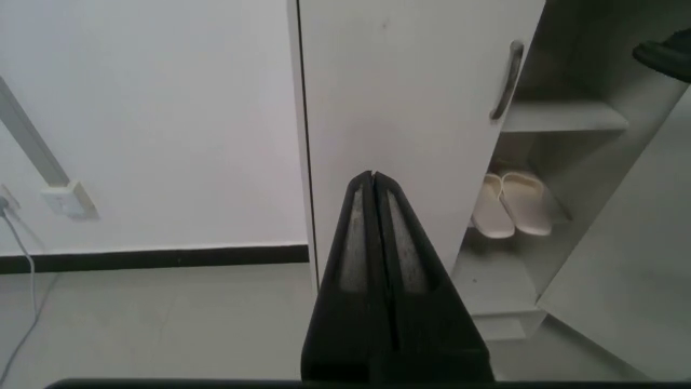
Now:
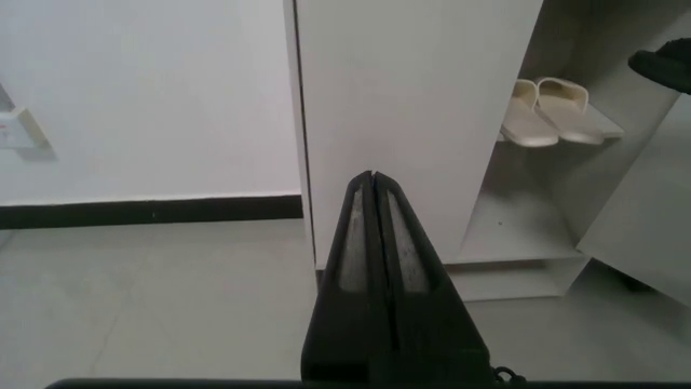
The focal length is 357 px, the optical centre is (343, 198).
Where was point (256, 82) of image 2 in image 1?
[271, 163]
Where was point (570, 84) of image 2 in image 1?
[530, 177]
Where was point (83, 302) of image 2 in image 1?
[124, 340]
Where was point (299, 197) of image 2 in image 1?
[305, 246]
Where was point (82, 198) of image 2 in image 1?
[119, 247]
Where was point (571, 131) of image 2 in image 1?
[526, 224]
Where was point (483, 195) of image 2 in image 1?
[464, 247]
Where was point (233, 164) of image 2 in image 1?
[250, 222]
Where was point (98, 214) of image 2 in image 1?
[132, 260]
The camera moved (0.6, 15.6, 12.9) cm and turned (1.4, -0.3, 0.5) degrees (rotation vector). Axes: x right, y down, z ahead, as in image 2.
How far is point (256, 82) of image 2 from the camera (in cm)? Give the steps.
In image 1: (271, 163)
Lens distortion: small
Corrected for the turn = (271, 163) rotated by (-1.4, 0.3, -0.5) degrees = (273, 172)
Shift in y = 172 - 82 = 90 px
Pixels from centre = 172 - 198 = -26 px
Depth = (focal length * move down - pixels from centre * move ahead) / shift = (357 * 15.6 - (-26) * 12.9) / 90 = (5569.2 - (-335.4)) / 90 = 5904.6 / 90 = 65.6 cm
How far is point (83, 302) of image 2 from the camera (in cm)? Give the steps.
In image 1: (124, 340)
Lens distortion: small
Corrected for the turn = (124, 340) rotated by (-1.4, 0.3, -0.5) degrees = (126, 352)
Shift in y = 352 - 302 = 50 px
Pixels from centre = 352 - 198 = 154 px
Depth = (focal length * move down - pixels from centre * move ahead) / shift = (357 * 15.6 - 154 * 12.9) / 50 = (5569.2 - 1986.6) / 50 = 3582.6 / 50 = 71.7 cm
